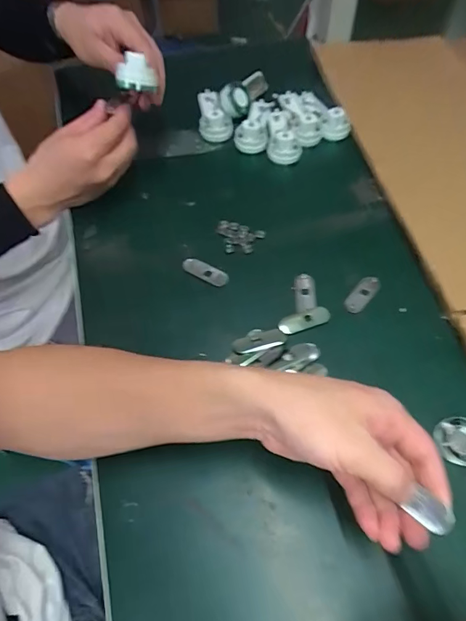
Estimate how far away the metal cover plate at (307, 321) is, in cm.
39.4
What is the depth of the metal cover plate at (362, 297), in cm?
41.3
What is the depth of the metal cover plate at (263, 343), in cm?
37.9
